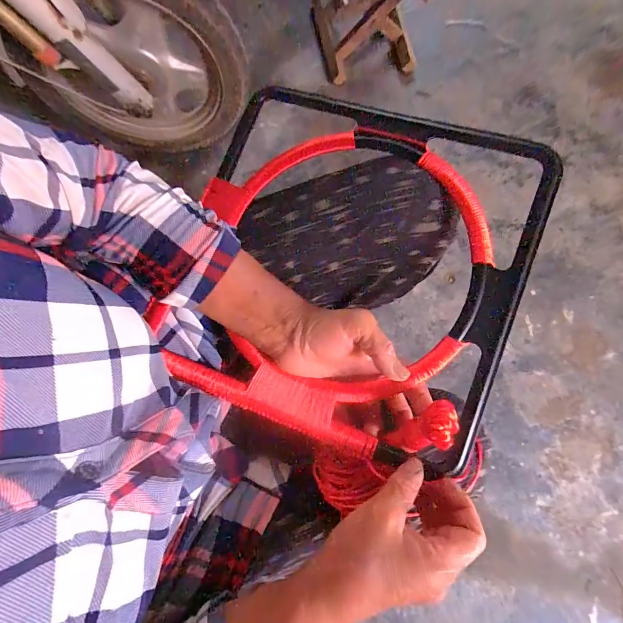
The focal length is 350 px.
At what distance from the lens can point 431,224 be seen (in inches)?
13.39

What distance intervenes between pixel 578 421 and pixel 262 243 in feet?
2.441

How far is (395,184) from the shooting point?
0.341m

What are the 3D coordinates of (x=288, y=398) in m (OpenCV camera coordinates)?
(-0.022, 0.083, 0.330)

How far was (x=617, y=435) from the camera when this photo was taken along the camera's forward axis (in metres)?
0.694

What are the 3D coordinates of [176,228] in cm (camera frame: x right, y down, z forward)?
(-11.5, -7.1, 29.7)

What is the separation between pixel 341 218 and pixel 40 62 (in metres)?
0.651

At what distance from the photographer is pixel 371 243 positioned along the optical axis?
0.340 meters

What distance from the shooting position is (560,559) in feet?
2.123

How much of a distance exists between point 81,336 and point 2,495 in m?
0.095

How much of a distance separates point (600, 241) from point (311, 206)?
31.77 inches

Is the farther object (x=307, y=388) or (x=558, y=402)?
(x=558, y=402)

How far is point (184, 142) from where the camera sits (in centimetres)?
84.5

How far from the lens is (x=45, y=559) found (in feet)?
0.624

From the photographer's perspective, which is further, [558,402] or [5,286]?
[558,402]

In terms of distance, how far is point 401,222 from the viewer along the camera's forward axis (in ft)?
1.108

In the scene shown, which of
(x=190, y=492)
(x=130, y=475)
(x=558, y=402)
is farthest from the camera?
(x=558, y=402)

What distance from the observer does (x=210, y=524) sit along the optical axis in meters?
0.312

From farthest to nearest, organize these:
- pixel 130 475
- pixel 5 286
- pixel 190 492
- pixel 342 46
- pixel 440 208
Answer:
pixel 342 46 > pixel 440 208 > pixel 190 492 > pixel 130 475 > pixel 5 286

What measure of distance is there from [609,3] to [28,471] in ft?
4.610

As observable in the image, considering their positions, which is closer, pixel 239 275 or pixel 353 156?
pixel 239 275

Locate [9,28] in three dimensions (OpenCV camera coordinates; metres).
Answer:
(-0.471, -0.441, 0.544)

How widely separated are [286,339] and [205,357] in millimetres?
97
